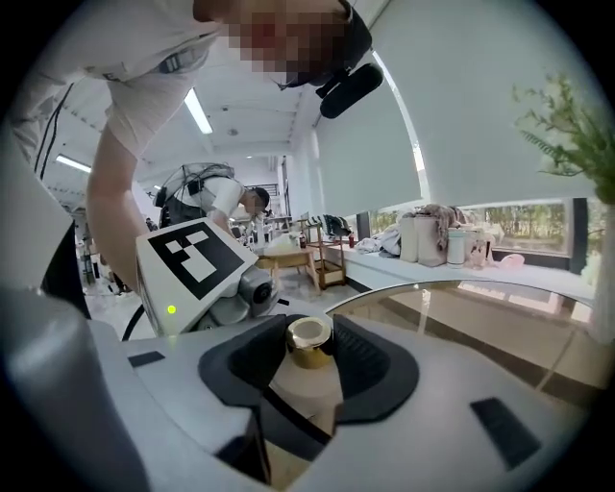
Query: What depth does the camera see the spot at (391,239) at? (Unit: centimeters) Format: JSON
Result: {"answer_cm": 85.7}
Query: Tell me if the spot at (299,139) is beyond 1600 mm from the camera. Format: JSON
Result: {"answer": true}
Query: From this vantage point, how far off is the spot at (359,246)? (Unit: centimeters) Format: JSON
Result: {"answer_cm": 127.3}
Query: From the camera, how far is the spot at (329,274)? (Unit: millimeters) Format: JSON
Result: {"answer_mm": 1557}
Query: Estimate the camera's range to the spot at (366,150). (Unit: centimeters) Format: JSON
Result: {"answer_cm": 121.6}
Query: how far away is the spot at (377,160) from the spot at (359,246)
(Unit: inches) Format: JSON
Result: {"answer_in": 31.1}
